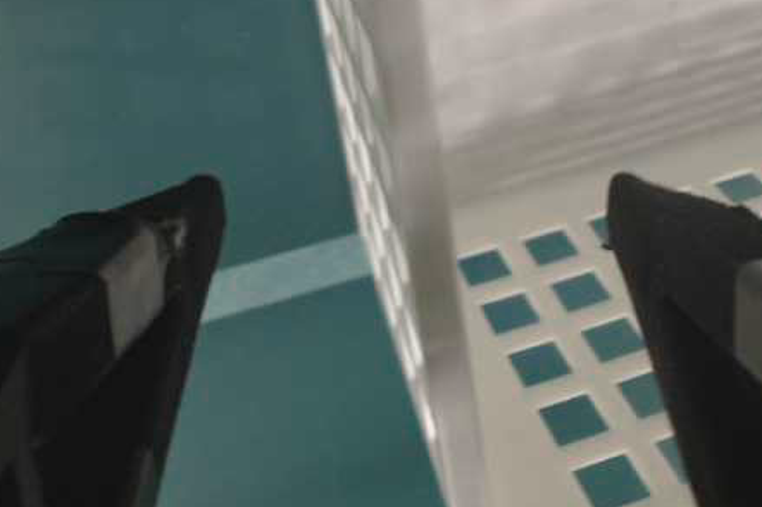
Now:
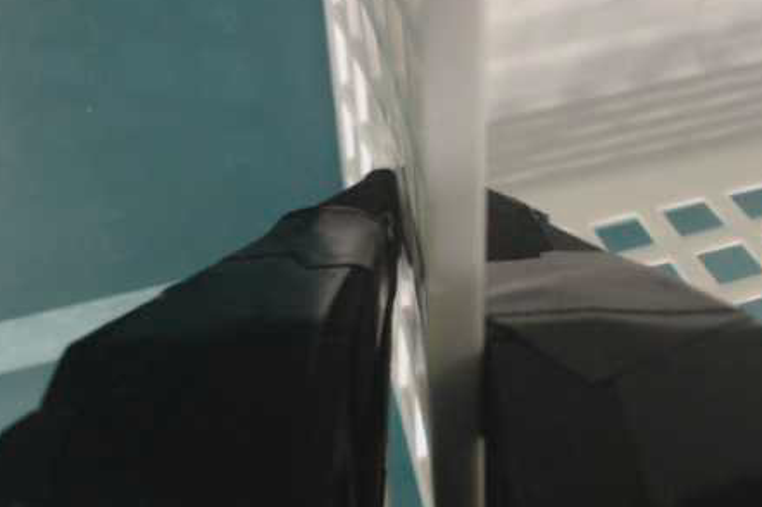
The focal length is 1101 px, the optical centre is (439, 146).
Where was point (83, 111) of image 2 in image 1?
[112, 121]
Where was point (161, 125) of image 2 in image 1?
[182, 131]
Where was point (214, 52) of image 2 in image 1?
[229, 63]
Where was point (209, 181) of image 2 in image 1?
[228, 182]
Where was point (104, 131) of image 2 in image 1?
[131, 139]
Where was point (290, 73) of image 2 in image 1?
[299, 80]
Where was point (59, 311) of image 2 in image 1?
hidden
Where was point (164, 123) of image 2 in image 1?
[186, 129]
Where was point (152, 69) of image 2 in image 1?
[173, 81]
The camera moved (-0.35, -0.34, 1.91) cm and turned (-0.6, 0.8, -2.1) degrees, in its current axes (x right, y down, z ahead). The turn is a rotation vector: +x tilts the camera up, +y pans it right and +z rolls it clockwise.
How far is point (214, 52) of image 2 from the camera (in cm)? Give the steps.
Same point in image 1: (229, 63)
Lens distortion: small
Without the rotation = (229, 63) rotated by (0.6, -0.8, 2.1) degrees = (216, 43)
Disparity in y = 43 - 52 = -9 px, too small to triangulate
Depth ≈ 21.4 cm
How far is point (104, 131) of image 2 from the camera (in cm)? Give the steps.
Same point in image 1: (131, 139)
Lens distortion: small
Without the rotation = (131, 139) rotated by (0.6, -0.8, 2.1) degrees = (115, 116)
Disparity in y = 116 - 131 = -15 px
Pixels from centre = 116 - 146 = -30 px
Depth = (focal length · move down - pixels from centre · move ahead) / disparity = (1101 · (-0.34) - (-30) · 1.91) / (-15) = (-374.34 - (-57.3)) / (-15) = -317.04 / (-15) = 21.1 cm
